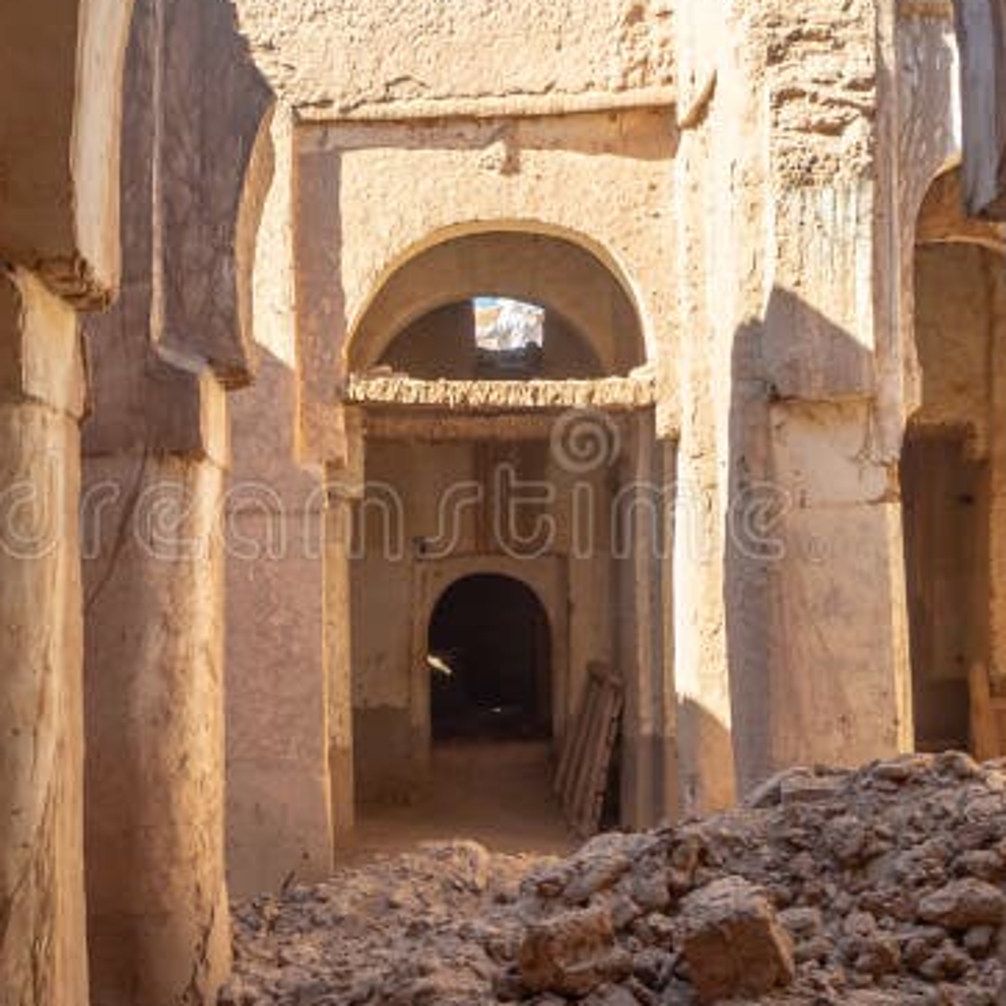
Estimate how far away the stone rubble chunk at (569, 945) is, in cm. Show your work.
Edge pixels: (513, 959), (625, 959)
Actual size: about 31.9 cm
Apparent size = 625 - 513 = 112 px
Focal length: about 1460 px
Depth = focal length * actual size / apparent size = 1460 * 31.9 / 112 = 415.8 cm
